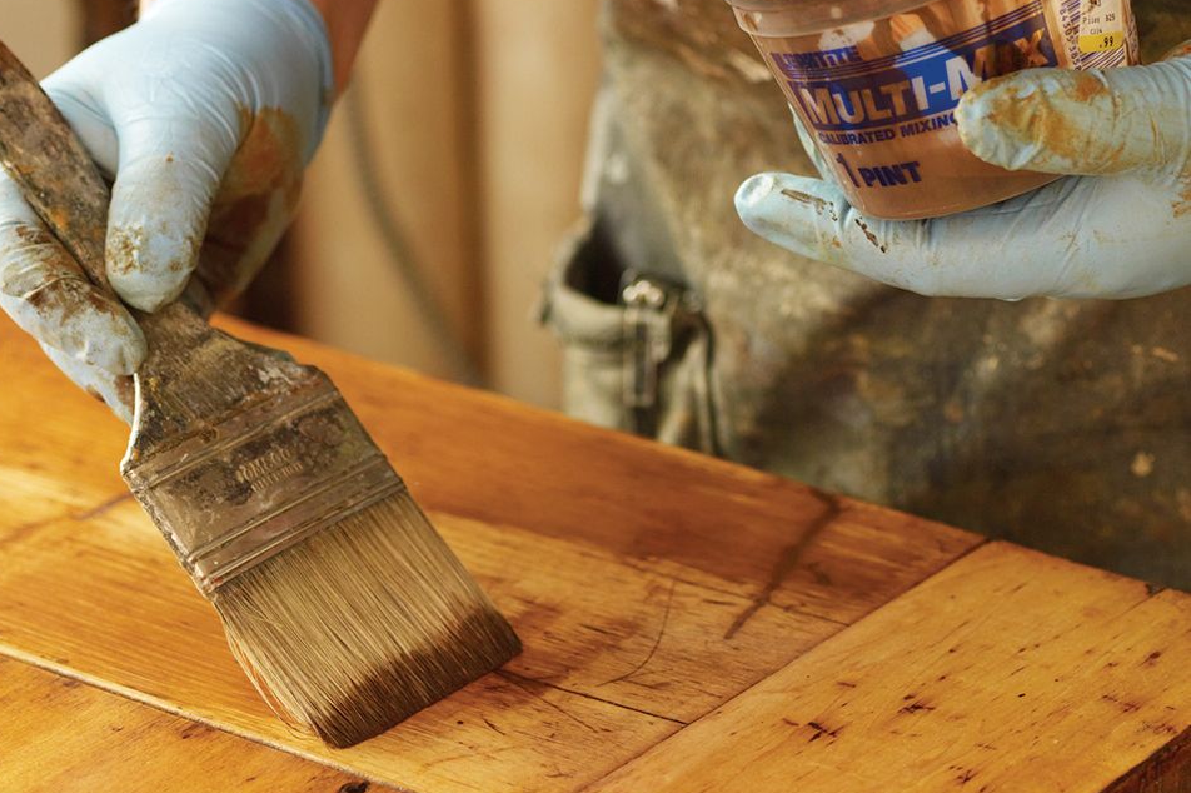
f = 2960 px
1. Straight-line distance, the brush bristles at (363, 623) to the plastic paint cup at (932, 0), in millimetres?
229
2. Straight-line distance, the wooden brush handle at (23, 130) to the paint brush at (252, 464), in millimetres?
118
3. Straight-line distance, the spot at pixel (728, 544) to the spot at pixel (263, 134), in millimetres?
195
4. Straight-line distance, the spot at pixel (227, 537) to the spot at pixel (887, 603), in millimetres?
191
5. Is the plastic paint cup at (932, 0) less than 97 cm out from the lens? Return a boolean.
True
